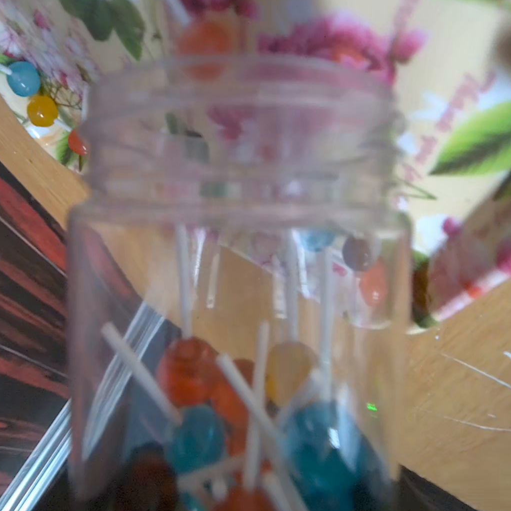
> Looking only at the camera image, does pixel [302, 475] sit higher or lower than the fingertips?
Pixel [302, 475] is lower in the camera image.
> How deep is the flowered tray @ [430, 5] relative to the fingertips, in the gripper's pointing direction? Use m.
0.008 m along the approach axis.
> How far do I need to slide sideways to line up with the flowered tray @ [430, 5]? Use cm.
3.6 cm right, more or less.
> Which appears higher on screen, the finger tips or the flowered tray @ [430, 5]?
In the frame, the flowered tray @ [430, 5] appears higher than the finger tips.
